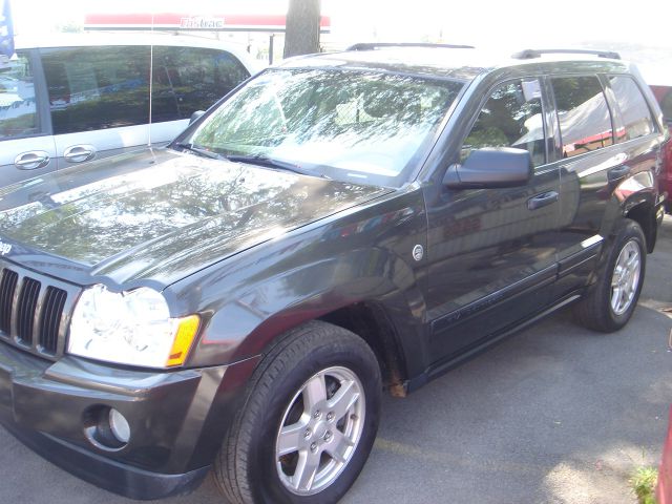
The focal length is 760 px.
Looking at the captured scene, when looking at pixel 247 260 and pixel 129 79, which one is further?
pixel 129 79

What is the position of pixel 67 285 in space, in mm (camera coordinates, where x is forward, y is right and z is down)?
(2643, -936, 115)

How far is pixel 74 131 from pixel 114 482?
11.3 feet

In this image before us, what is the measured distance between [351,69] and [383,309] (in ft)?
5.06

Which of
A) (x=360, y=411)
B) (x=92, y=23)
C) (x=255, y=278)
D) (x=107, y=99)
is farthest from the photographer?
(x=92, y=23)

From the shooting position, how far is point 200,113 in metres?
4.55

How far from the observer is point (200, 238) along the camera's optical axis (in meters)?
2.79

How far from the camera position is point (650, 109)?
5250mm

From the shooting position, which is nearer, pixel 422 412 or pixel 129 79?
pixel 422 412

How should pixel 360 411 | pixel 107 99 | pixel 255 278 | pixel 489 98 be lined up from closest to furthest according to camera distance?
pixel 255 278
pixel 360 411
pixel 489 98
pixel 107 99

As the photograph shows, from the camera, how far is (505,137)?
384 centimetres

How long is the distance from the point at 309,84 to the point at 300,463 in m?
2.08

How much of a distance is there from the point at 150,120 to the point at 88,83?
1.96 ft

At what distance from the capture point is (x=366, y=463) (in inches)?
136

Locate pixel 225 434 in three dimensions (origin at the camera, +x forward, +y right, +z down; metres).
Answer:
(2.60, -0.38, 0.63)

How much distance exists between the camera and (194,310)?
248 cm

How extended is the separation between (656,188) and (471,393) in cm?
216

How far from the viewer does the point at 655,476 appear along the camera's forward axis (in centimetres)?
330

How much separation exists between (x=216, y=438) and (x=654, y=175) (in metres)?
3.83

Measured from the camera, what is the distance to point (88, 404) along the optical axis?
8.04ft

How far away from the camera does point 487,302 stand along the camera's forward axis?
12.1 ft

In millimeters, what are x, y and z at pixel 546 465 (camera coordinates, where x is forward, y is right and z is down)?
(3512, 976, 990)

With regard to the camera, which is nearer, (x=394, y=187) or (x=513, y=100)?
(x=394, y=187)
